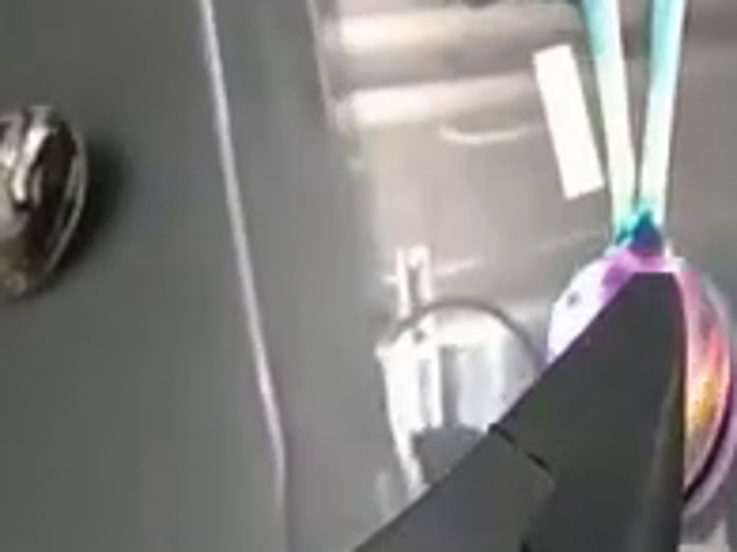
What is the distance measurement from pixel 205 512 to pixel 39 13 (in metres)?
0.137

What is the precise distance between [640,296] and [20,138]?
244mm

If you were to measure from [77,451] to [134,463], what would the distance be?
0.014 meters

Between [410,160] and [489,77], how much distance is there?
0.030 m

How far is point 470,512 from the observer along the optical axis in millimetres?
66

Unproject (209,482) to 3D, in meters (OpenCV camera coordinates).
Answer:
(-0.036, 0.049, 0.322)

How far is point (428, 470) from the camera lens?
31.3cm

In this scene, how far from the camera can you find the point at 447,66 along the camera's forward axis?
322mm

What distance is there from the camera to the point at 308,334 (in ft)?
1.054

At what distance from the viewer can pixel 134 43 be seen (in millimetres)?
338

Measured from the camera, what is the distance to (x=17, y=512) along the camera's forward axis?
33.0 cm

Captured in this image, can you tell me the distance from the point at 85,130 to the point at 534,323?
127 mm

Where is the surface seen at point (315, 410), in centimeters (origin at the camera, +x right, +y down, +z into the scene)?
(-1.1, 3.2, 31.9)

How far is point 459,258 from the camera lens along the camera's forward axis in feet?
1.038

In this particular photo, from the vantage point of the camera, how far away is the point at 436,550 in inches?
2.48

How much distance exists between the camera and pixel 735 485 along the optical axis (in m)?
0.298

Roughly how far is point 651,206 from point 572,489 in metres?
0.248

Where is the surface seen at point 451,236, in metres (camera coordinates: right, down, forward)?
(0.022, -0.010, 0.317)
